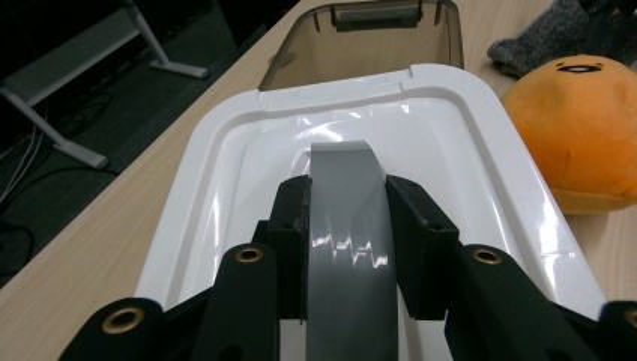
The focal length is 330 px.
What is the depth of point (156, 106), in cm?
180.6
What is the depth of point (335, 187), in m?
0.104
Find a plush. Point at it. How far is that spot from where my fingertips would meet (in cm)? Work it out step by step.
Where the fingertips would meet: at (346, 202), depth: about 11.4 cm
Plush: at (570, 103), depth: about 24.2 cm
Forward = object depth - fingertip depth = 24.2 - 11.4 = 12.8 cm
Right of the fingertips: about 17.8 cm
Down from the fingertips: about -6.5 cm
Total distance = sqrt(forward^2 + right^2 + down^2) = sqrt(12.8^2 + 17.8^2 + (-6.5)^2) = 22.9 cm
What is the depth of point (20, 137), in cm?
179.5
